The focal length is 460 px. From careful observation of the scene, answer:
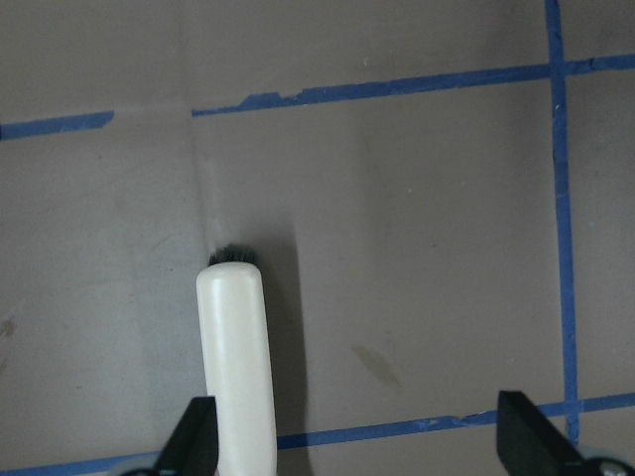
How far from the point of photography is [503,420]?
141mm

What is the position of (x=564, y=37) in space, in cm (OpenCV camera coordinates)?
(17.7, -14.6, 33.3)

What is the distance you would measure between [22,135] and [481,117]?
33.1 centimetres

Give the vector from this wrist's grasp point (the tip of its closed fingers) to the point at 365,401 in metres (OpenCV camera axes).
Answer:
(0.023, 0.067, 0.192)

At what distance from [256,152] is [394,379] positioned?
0.199 m

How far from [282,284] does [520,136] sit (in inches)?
8.12

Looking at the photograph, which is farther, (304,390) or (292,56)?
(304,390)

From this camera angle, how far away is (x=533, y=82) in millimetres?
335

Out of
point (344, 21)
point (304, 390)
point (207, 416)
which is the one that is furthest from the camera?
point (304, 390)

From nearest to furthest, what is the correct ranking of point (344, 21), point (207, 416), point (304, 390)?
point (207, 416)
point (344, 21)
point (304, 390)

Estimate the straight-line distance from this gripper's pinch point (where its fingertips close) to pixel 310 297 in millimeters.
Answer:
186

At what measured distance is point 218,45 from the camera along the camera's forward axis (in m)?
0.327

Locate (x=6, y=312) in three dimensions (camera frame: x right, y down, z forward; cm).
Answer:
(-23.1, 5.5, 33.9)

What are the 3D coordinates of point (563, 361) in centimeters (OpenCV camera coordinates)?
(18.7, 9.5, 35.4)

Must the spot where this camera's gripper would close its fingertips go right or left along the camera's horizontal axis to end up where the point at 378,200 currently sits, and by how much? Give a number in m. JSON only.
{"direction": "right", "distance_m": 0.032}

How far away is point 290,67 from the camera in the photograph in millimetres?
330

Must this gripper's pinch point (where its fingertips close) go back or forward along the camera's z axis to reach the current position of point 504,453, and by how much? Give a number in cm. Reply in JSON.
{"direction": "back", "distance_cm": 1.9}

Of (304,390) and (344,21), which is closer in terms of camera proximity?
(344,21)

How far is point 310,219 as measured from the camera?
34.0 cm

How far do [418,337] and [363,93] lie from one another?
18.5 cm

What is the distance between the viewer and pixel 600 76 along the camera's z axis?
13.24 inches

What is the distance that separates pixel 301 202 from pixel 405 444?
20.3cm

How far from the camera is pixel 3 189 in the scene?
33.2cm

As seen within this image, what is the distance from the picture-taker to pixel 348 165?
337 millimetres

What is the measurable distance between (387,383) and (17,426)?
0.282m

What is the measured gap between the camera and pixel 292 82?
33.1 cm

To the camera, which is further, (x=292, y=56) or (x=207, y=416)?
(x=292, y=56)
